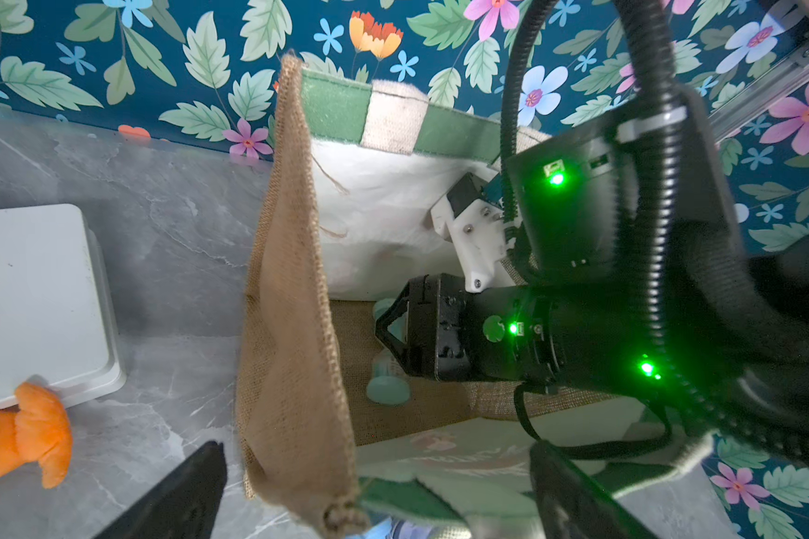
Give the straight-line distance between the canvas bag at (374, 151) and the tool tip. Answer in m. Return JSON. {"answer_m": 0.164}
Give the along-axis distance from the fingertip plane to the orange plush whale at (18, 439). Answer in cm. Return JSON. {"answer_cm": 6.6}
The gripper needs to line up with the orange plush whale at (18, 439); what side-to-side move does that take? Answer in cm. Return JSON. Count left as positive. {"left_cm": 22.4}
